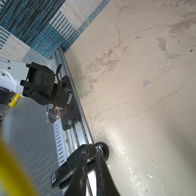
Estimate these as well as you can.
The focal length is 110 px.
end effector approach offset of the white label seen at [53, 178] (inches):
3
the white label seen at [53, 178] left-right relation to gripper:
left
